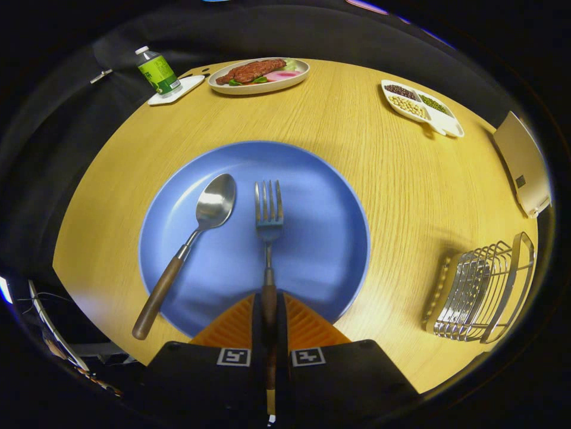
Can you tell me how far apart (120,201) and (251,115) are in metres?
0.241

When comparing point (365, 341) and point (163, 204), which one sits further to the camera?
point (163, 204)

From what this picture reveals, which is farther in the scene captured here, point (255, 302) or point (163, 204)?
point (163, 204)

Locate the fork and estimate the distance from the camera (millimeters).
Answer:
[269,238], 164 millimeters

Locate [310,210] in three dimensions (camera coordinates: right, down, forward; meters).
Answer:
(0.022, -0.004, 0.171)

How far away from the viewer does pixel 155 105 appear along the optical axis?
1.064 feet

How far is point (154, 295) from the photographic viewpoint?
12.1cm

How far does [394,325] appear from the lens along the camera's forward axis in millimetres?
127

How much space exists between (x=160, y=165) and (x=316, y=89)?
0.288 m

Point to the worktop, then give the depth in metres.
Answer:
[362,137], 0.212 metres

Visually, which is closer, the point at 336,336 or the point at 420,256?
the point at 336,336

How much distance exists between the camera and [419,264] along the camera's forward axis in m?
0.147

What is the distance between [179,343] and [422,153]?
0.311 metres

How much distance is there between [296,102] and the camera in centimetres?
25.2

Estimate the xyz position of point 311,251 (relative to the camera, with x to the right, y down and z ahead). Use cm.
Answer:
(2.2, 3.5, 15.6)

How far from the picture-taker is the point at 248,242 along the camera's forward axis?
0.545ft

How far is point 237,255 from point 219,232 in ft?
0.102

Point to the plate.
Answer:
[326,249]

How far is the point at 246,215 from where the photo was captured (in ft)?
0.578

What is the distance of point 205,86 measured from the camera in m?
0.323
